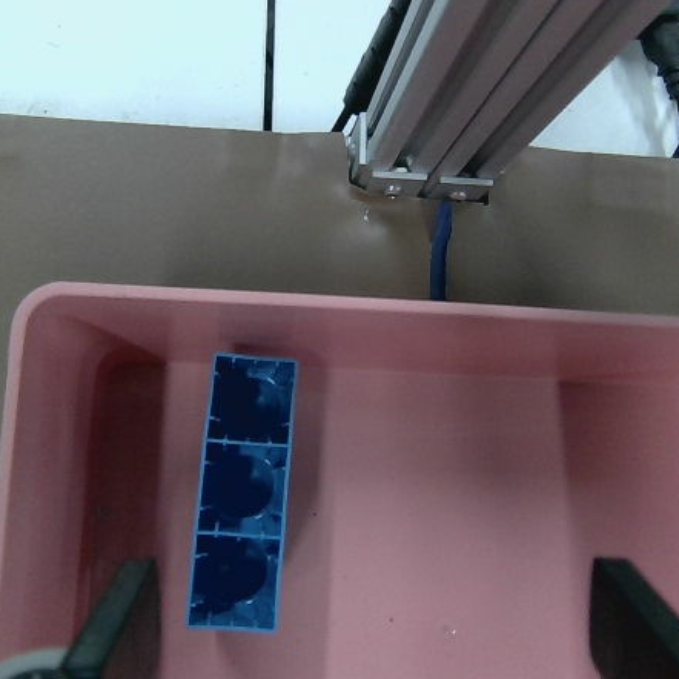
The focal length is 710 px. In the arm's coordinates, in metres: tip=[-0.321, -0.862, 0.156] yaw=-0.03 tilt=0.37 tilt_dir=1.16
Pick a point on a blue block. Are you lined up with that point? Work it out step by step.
Blue block: at (240, 518)
Where the gripper would land: (307, 524)
Offset right in the picture ≈ -0.030 m
Offset up in the picture ≈ 0.006 m
Picture right, in the arm's axes = (cos(yaw), sin(yaw)) = (cos(-0.03), sin(-0.03)) = (1.000, -0.030)
Picture up, in the arm's axes = (-sin(yaw), cos(yaw)) = (0.030, 1.000)
Move = offset right × picture right + offset up × picture up = -0.030 × (1.000, -0.030) + 0.006 × (0.030, 1.000) = (-0.030, 0.007) m
New position = tip + move = (-0.321, -0.862) + (-0.030, 0.007) = (-0.351, -0.855) m
Distance to move = √((-0.030)² + 0.007²) = 0.031 m
Lined up (within 0.02 m)? 0.031 ≥ 0.02, so no
